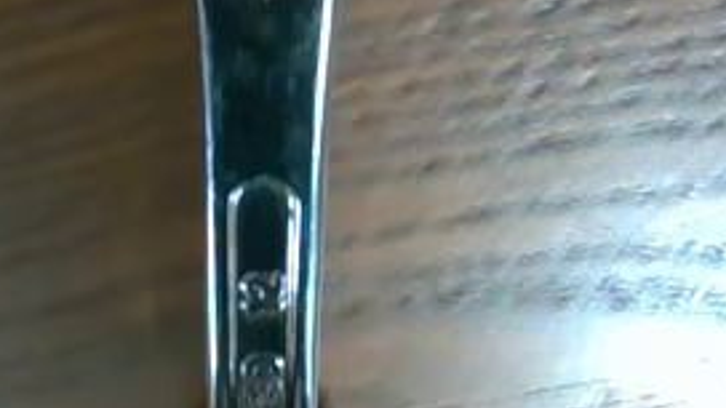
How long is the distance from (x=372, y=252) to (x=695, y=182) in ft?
0.11

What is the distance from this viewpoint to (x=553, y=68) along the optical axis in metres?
0.09

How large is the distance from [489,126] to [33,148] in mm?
45

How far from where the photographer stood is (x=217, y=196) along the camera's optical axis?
8.2cm

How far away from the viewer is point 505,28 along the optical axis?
83mm

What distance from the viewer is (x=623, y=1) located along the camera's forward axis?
83 mm

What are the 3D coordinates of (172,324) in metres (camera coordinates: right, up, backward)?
(-0.020, -0.013, -0.091)

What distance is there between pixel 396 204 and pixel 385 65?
0.57 inches

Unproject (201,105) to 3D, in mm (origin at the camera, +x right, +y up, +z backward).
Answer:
(-15, 9, -80)

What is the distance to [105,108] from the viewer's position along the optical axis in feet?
0.27

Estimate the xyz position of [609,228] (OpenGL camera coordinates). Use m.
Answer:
(0.025, -0.002, -0.092)

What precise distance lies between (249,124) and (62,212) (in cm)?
2.2

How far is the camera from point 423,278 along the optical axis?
0.09 meters

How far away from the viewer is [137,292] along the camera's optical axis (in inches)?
3.52

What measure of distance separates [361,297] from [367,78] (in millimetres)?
24

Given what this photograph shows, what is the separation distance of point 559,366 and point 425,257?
0.02m

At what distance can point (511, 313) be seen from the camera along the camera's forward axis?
9.5 cm

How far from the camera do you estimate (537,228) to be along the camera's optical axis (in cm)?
9.1
